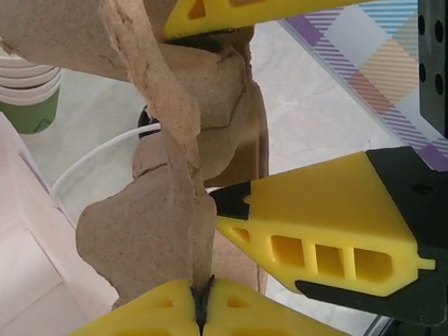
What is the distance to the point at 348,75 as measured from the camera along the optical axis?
30.32 inches

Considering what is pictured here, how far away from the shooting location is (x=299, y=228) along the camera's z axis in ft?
0.386

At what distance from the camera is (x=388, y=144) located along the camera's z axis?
2.236ft

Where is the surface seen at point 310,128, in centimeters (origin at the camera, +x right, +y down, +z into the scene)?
(13.0, -6.1, 64.0)

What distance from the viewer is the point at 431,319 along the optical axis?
11.2 cm

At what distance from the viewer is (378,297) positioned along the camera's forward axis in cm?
11.6

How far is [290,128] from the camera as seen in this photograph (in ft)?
2.060

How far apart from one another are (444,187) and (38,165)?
0.457 m

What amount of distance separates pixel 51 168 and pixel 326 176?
421mm

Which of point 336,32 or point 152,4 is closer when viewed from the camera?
point 152,4

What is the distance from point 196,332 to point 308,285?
2.46 inches

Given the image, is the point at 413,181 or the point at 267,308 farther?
the point at 413,181

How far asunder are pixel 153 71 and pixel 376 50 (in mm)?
716

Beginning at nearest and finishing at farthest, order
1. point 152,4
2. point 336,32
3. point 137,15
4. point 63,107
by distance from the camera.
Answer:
point 137,15
point 152,4
point 63,107
point 336,32

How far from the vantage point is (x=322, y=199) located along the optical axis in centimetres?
12.8

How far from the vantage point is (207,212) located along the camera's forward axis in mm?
89

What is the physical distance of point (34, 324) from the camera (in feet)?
1.373

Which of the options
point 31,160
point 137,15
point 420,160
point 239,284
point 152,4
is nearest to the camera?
point 137,15

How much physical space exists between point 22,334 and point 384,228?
414 millimetres

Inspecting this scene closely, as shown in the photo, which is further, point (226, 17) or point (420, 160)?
point (420, 160)

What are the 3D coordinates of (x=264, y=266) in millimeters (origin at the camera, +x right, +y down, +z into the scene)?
(12, 29, 128)

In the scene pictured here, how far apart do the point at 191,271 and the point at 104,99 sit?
19.53 inches

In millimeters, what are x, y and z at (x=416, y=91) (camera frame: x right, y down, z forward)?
(316, -126, 700)
